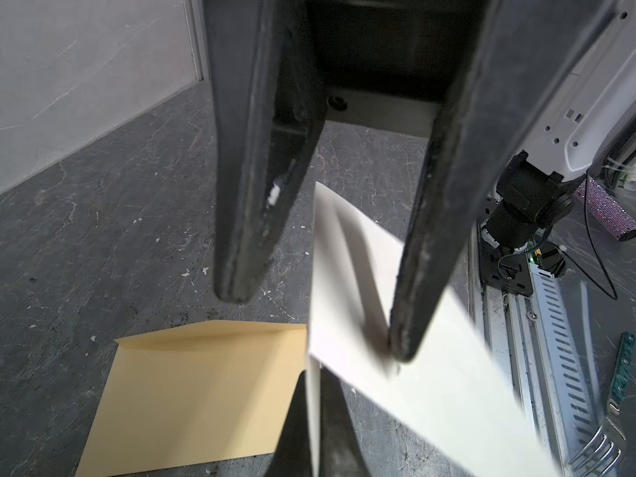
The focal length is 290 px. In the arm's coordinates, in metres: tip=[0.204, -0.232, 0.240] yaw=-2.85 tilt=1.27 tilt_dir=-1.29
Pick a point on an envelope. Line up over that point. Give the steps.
Envelope: at (199, 387)
Where the gripper would land: (315, 391)
Error right in the image ≈ -0.108 m
Error up in the image ≈ 0.073 m
Image right, in the arm's axes = (cos(yaw), sin(yaw)) = (cos(-2.85), sin(-2.85)) = (-0.958, -0.287)
Image up, in the arm's axes = (-sin(yaw), cos(yaw)) = (0.287, -0.958)
Move = error right × image right + error up × image up = -0.108 × (-0.958, -0.287) + 0.073 × (0.287, -0.958) = (0.124, -0.039) m
Goal = tip + move = (0.204, -0.232) + (0.124, -0.039) = (0.328, -0.271) m
Distance to move = √(0.124² + (-0.039)²) = 0.130 m
Lined up to begin with (within 0.02 m)? 0.130 ≥ 0.02, so no
